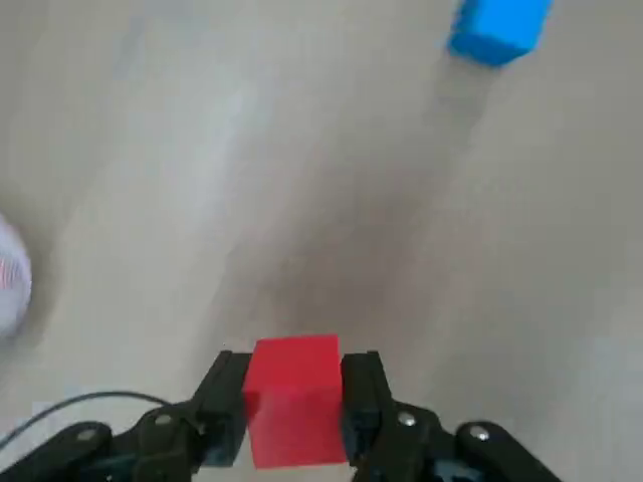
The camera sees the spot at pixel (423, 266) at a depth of 10 in.
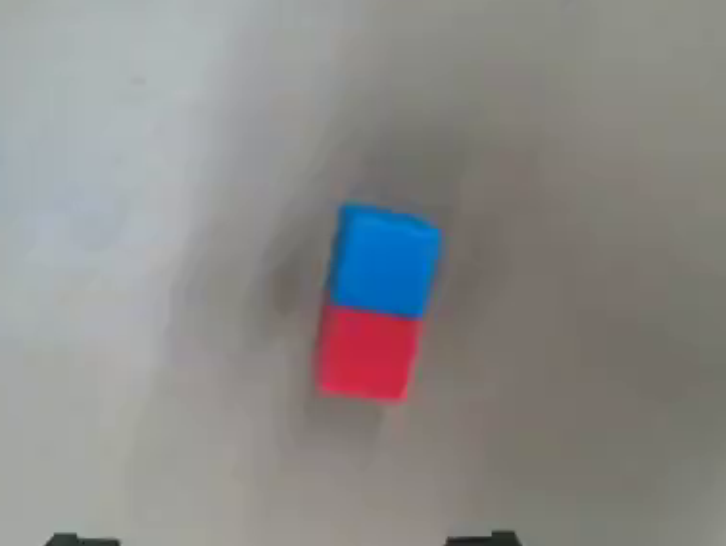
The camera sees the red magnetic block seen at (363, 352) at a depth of 11 in.
